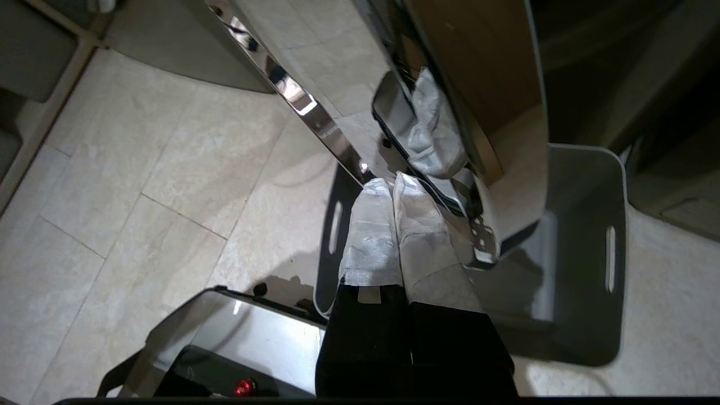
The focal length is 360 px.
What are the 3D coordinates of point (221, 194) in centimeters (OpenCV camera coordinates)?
(-36.1, -2.0, 95.0)

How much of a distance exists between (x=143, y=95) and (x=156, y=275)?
0.568 meters

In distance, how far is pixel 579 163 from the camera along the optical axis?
48.5 cm

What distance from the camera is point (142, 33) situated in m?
0.839

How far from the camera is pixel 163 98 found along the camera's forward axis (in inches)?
43.15

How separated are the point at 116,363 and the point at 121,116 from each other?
717mm

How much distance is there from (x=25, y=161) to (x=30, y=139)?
0.248 ft

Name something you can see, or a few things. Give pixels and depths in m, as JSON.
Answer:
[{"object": "laundry basket", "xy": [585, 253], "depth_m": 0.523}]

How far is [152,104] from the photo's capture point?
1103 mm

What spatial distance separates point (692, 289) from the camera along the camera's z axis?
25.00 inches

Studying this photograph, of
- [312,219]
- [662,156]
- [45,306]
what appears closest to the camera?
[662,156]

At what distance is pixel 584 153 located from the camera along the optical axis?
1.504 feet

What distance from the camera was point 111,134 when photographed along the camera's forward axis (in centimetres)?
112.6

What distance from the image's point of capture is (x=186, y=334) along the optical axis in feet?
1.957

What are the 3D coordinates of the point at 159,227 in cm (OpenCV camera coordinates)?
(-54.4, 6.7, 98.3)

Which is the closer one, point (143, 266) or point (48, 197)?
point (143, 266)

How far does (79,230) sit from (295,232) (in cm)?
70.1

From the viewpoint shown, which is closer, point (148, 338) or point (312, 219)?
point (148, 338)
